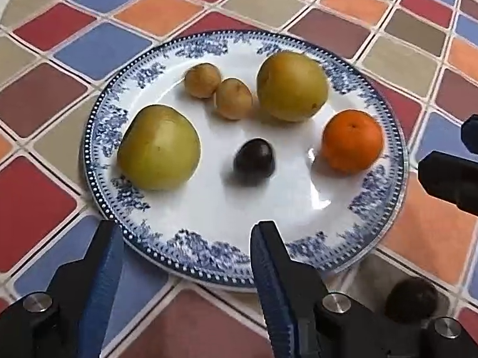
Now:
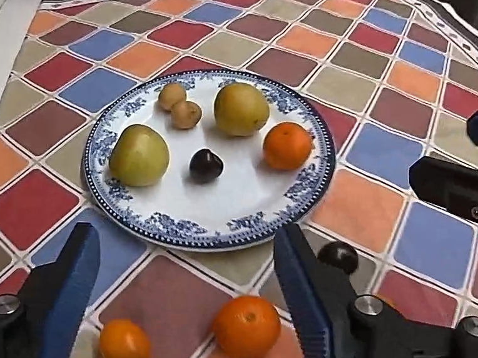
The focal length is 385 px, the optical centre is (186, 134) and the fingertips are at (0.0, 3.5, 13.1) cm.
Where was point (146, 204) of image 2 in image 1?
[167, 217]
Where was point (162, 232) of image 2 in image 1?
[192, 261]
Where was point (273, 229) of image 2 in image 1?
[339, 260]
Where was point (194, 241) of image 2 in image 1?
[236, 275]
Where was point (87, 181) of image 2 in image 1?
[87, 179]
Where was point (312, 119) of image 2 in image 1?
[376, 104]
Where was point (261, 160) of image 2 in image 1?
[318, 159]
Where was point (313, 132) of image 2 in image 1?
[378, 122]
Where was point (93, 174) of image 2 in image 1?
[96, 169]
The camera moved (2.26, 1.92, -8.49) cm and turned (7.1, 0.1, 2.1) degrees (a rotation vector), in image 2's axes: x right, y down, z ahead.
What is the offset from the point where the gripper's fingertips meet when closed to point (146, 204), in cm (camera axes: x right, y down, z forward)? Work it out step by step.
In image 1: (167, 217)
Lens distortion: small
Without the rotation = (167, 217) rotated by (-7.1, -0.1, -2.1) degrees = (170, 269)
Disparity in y = 269 − 204 = 65 px
Pixels from centre = 269 − 134 = 135 px
Depth = (focal length × move down − pixels from centre × move ahead) ÷ disparity = (385 × 1.92 − 135 × (-8.49)) ÷ 65 = (739.2 − (-1146.15)) ÷ 65 = 1885.35 ÷ 65 = 29.0 cm
Right of the camera = (x − centre x) × depth ÷ focal length = (146 − 186) × 29.0 ÷ 385 = -3.0 cm
Down from the camera = (y − centre y) × depth ÷ focal length = (204 − 134) × 29.0 ÷ 385 = 5.3 cm
From the fingertips = (right, down, depth) − fingertips = (-3.0, 5.3, 29.0) − (0.0, 3.5, 13.1) = (-3.0, 1.8, 15.9) cm
Would the fingertips close on that exact spot? no
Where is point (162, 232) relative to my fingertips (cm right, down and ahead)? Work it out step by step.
In image 1: (192, 261)
Lens distortion: small
Without the rotation = (192, 261) rotated by (-7.1, -0.1, -2.1) degrees = (197, 316)
Disparity in y = 316 − 232 = 84 px
Pixels from centre = 316 − 134 = 182 px
Depth = (focal length × move down − pixels from centre × move ahead) ÷ disparity = (385 × 1.92 − 182 × (-8.49)) ÷ 84 = (739.2 − (-1545.18)) ÷ 84 = 2284.38 ÷ 84 = 27.2 cm
Right of the camera ≈ -1.7 cm
Down from the camera ≈ 7.2 cm
From the fingertips = (right, down, depth) − fingertips = (-1.7, 7.2, 27.2) − (0.0, 3.5, 13.1) = (-1.7, 3.7, 14.1) cm
Would the fingertips close on that exact spot? no
